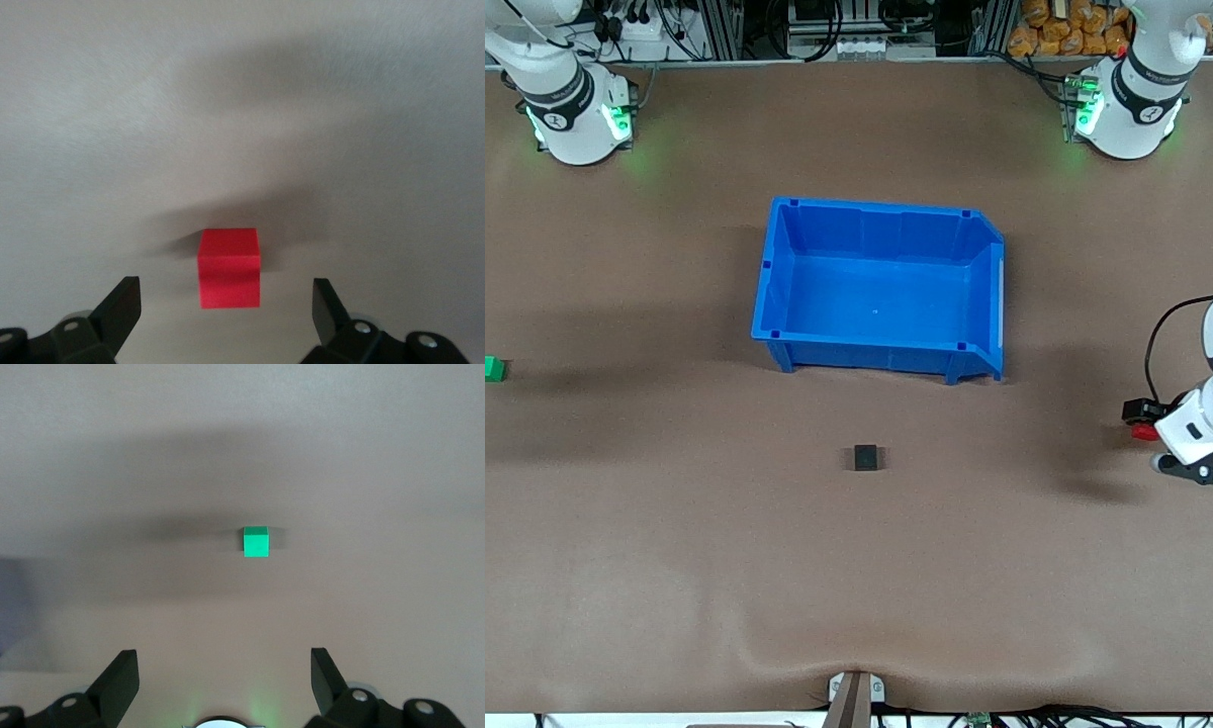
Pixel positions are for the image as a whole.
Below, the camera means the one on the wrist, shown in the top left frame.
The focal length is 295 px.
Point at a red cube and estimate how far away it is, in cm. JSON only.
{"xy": [230, 270], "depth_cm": 15.7}
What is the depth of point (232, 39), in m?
0.149
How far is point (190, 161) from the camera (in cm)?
16.8
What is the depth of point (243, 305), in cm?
16.2
